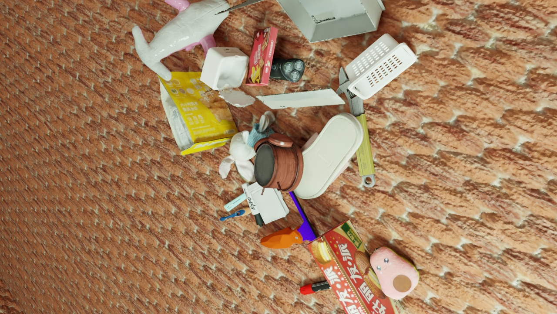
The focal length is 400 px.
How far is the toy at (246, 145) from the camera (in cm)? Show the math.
Edges: (269, 110), (242, 178)
Real span ≈ 18.7 cm
Span in pixels = √((269 - 242)² + (178 - 110)²) = 73 px
Distance from the camera = focal length · real span / span in pixels = 400 · 18.7 / 73 = 102.5 cm
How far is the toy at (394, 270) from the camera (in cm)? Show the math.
Edges: (373, 251), (410, 292)
Real span ≈ 11.8 cm
Span in pixels = √((410 - 373)² + (292 - 251)²) = 55 px
Distance from the camera = focal length · real span / span in pixels = 400 · 11.8 / 55 = 85.8 cm
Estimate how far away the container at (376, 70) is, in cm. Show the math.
Edges: (349, 90), (405, 43)
Real span ≈ 14.2 cm
Span in pixels = √((405 - 349)² + (90 - 43)²) = 73 px
Distance from the camera = focal length · real span / span in pixels = 400 · 14.2 / 73 = 77.8 cm
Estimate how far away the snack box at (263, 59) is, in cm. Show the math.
Edges: (267, 27), (256, 85)
Real span ≈ 14.1 cm
Span in pixels = √((267 - 256)² + (85 - 27)²) = 59 px
Distance from the camera = focal length · real span / span in pixels = 400 · 14.1 / 59 = 95.6 cm
